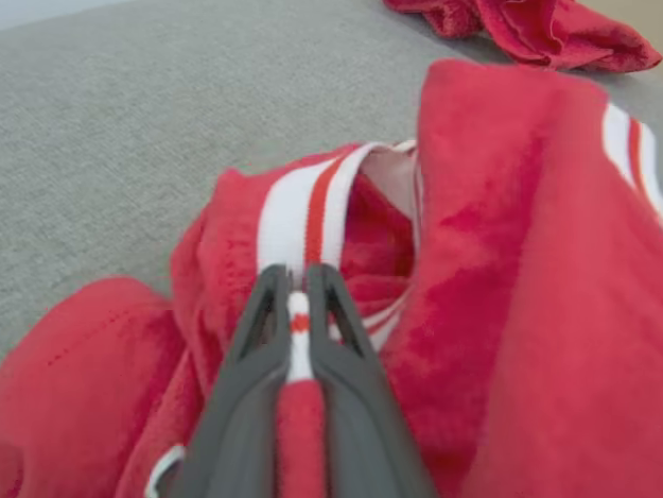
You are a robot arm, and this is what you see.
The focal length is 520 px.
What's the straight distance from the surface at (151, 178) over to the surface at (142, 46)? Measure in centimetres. About 13.1 centimetres apart.
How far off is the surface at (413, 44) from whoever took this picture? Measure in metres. That's 0.360 metres.
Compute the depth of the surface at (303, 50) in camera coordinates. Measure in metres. Roughly 0.323 metres from the viewpoint.
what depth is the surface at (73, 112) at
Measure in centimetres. The camera is 23.5 centimetres from the surface at (73, 112).
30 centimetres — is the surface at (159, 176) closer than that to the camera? yes
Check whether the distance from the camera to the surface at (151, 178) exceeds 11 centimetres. yes
